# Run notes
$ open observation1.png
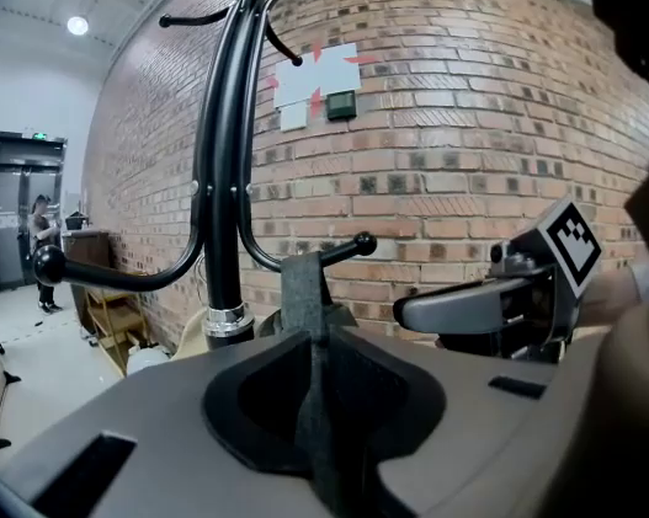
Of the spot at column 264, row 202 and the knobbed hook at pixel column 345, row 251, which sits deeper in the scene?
the spot at column 264, row 202

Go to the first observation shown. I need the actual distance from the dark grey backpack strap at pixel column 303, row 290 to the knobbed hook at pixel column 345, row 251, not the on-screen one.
0.047 m

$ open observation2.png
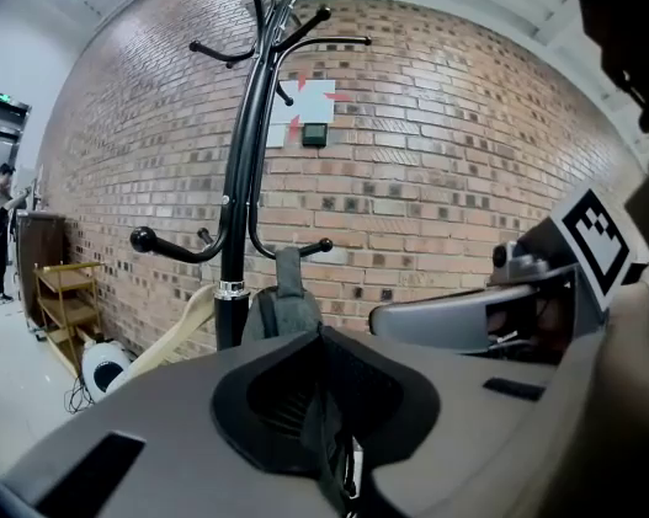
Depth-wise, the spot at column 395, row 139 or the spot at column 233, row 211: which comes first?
the spot at column 233, row 211

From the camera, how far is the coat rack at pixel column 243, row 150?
0.209 m

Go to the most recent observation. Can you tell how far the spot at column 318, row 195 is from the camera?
0.597 m

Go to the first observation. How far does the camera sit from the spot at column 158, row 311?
0.902 m

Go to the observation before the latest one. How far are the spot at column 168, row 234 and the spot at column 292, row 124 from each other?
0.788 m

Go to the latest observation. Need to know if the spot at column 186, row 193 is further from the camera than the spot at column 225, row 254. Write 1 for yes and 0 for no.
1

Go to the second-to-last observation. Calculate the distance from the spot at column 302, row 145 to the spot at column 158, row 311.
1.246 m

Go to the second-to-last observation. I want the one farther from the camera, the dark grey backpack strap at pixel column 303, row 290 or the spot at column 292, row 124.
the spot at column 292, row 124

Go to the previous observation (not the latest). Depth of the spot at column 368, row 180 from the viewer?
0.462 m

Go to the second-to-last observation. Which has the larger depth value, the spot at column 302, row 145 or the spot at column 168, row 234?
the spot at column 168, row 234

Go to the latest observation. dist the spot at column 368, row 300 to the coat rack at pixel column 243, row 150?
0.578 m

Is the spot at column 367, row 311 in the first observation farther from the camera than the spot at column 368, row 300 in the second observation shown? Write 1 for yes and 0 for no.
0

